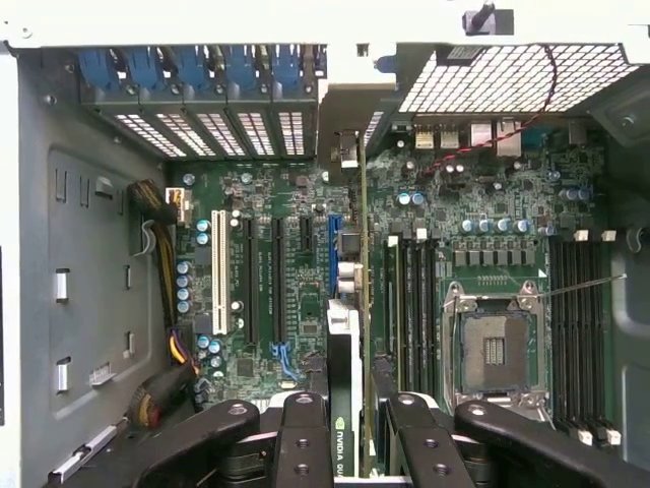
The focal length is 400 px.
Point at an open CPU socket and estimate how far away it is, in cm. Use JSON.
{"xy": [495, 352], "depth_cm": 29.0}
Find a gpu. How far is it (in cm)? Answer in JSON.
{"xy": [342, 374], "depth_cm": 13.2}
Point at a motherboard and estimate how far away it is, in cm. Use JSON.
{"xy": [274, 204], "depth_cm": 28.9}
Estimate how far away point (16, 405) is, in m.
0.142
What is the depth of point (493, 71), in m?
0.198
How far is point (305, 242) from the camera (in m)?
0.281
